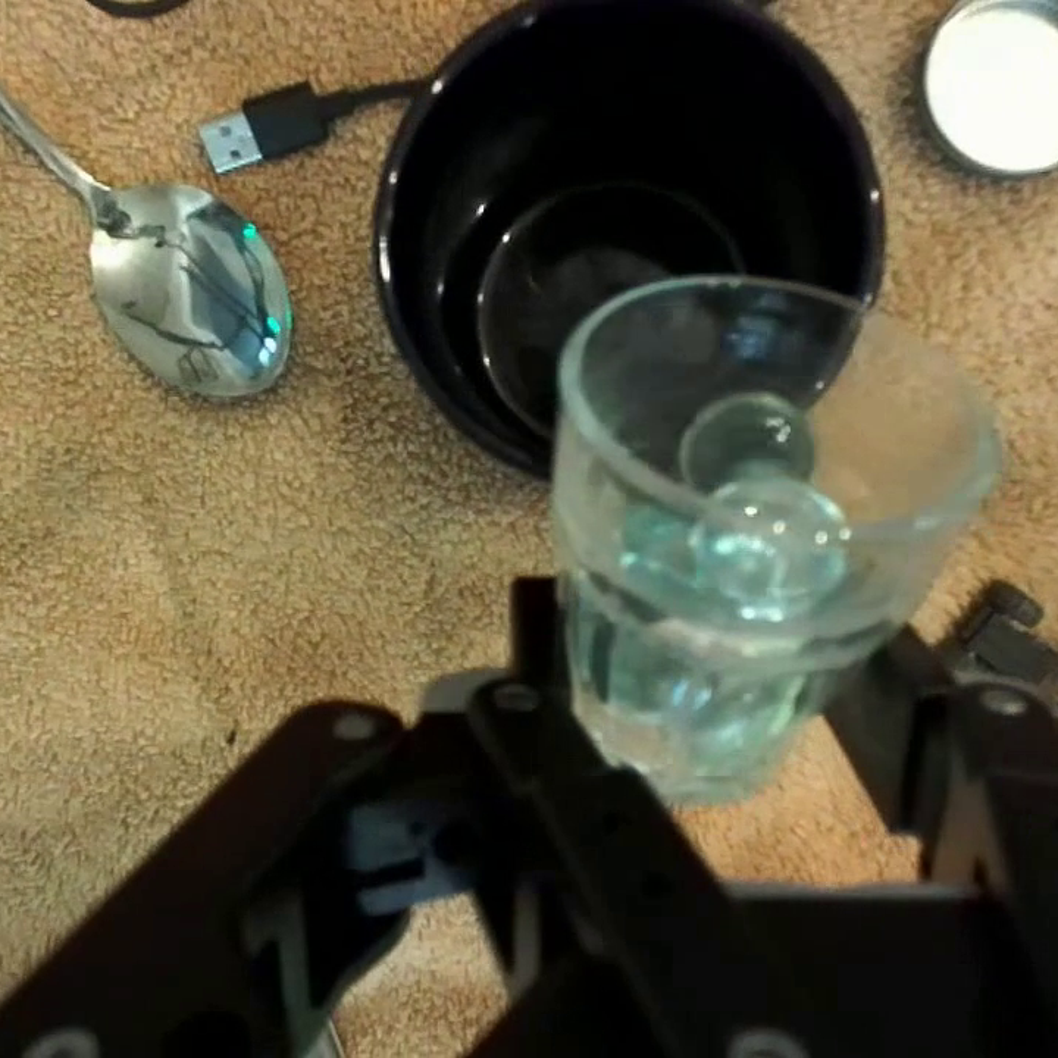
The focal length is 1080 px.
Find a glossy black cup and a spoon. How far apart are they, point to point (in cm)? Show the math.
Glossy black cup: pixel (634, 134), depth ≈ 22.2 cm
Spoon: pixel (190, 294), depth ≈ 25.0 cm
Gap across the image ≈ 10.3 cm
Depth gap = 25.0 − 22.2 = 2.8 cm
Distance = √(gap across the image² + depth gap²) = √(10.3² + 2.8²) = 10.7 cm
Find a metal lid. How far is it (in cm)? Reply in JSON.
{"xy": [1023, 88], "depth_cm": 24.8}
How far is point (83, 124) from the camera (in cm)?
27.3
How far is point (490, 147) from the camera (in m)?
0.208
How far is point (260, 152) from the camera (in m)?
0.266
